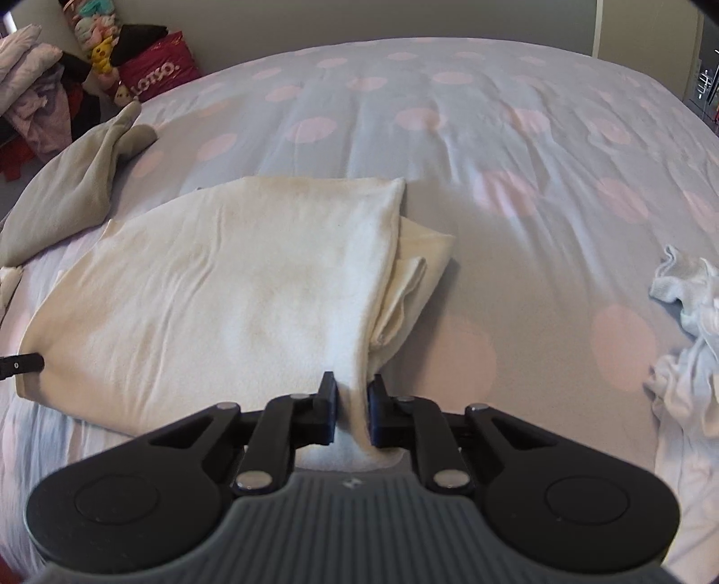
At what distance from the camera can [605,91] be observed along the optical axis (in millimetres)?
431

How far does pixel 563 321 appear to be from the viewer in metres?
0.225

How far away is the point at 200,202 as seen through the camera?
299 mm

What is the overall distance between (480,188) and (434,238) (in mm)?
140

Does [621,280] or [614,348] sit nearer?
[614,348]

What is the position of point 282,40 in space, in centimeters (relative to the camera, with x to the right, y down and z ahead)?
(-34.9, -126.1, 122.6)

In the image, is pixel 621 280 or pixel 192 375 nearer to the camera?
pixel 192 375

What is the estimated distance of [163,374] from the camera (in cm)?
20.5

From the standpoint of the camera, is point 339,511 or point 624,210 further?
point 624,210

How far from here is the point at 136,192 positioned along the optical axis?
42.4cm

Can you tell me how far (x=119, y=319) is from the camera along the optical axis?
23.7 centimetres

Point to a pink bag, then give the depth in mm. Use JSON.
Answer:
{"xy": [156, 69], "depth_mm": 1131}

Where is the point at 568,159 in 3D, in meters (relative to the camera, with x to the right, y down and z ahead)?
(0.258, -0.173, 0.319)

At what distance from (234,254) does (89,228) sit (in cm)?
37.8

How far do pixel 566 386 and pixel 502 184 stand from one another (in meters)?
0.211

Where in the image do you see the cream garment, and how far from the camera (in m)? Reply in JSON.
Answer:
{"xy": [224, 291], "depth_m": 0.227}

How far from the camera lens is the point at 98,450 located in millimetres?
213

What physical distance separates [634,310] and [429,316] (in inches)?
7.38

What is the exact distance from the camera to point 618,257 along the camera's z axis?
0.242 m
